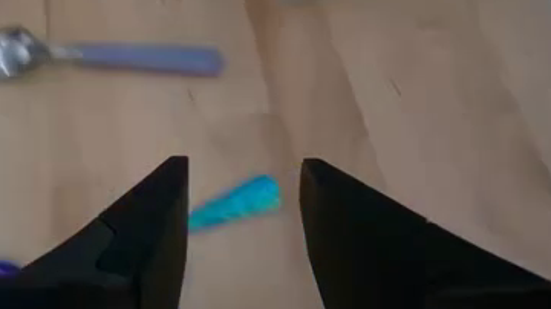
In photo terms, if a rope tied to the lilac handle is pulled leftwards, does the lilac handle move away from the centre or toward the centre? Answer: away from the centre
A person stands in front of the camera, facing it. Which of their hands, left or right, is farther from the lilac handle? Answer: left
